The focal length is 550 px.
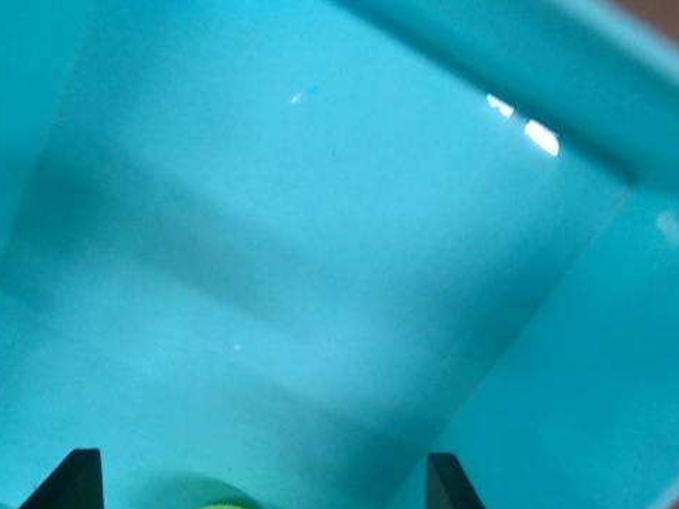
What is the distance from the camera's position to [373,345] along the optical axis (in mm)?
244

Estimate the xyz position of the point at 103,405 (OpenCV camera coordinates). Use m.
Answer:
(-0.112, 0.072, 0.253)

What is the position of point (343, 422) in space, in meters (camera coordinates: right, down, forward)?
(0.001, 0.079, 0.258)

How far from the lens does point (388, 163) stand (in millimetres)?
218

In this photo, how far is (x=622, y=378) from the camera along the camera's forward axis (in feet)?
0.609

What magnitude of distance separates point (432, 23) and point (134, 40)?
0.108 metres

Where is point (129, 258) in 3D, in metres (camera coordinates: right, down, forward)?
(-0.089, 0.002, 0.229)

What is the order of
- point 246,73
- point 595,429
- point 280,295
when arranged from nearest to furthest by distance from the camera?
point 595,429 → point 246,73 → point 280,295

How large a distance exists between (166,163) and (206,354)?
8.7 centimetres

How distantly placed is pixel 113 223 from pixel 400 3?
0.139m

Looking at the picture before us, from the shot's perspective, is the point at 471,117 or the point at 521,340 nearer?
the point at 471,117

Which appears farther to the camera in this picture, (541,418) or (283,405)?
(283,405)

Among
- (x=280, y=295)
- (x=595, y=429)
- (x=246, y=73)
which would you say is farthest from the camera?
(x=280, y=295)

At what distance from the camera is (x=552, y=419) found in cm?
20.4

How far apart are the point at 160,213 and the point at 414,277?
108 millimetres

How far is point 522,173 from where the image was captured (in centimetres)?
22.0

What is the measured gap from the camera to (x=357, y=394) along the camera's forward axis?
253 millimetres

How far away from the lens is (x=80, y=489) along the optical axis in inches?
5.17

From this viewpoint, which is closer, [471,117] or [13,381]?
[471,117]

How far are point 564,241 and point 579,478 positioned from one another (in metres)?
0.093

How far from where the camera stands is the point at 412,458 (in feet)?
0.868

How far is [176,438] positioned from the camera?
0.853 feet

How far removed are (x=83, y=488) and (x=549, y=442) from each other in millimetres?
154
